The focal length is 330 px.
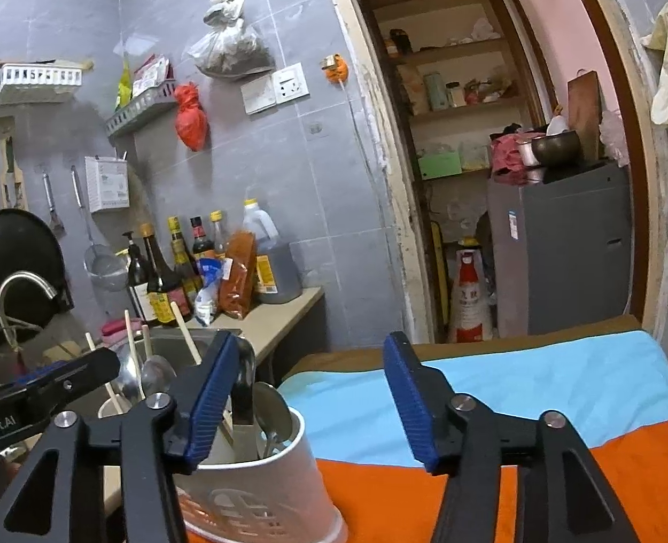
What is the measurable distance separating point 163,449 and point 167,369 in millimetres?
185

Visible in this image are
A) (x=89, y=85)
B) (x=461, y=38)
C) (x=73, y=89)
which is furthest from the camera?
(x=461, y=38)

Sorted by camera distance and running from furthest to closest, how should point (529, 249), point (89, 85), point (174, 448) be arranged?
1. point (529, 249)
2. point (89, 85)
3. point (174, 448)

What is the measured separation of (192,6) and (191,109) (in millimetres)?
368

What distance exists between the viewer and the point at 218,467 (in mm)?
147

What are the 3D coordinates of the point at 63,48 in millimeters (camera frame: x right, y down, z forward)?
(-812, -676, 560)

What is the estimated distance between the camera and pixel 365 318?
2.708 ft

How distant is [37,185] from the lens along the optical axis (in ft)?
1.832

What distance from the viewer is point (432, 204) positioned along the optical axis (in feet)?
6.174

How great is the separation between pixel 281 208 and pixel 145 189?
1.598 feet

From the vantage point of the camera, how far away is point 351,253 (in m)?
0.783

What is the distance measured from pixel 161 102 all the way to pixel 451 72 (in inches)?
68.03

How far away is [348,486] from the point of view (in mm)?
246

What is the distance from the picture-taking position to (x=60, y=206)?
630 mm

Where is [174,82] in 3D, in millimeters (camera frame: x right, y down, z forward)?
(-452, -544, 751)

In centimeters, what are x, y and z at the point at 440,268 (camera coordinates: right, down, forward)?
(57.2, -1.1, 169.9)

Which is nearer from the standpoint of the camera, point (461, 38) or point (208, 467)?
point (208, 467)

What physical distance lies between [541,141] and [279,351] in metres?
1.195

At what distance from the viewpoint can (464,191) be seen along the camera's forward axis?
5.911 ft

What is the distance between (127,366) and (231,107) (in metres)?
0.720

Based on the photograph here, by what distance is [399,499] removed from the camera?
22.3 cm

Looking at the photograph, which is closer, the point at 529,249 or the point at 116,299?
the point at 116,299

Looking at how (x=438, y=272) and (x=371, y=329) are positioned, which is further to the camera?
(x=438, y=272)
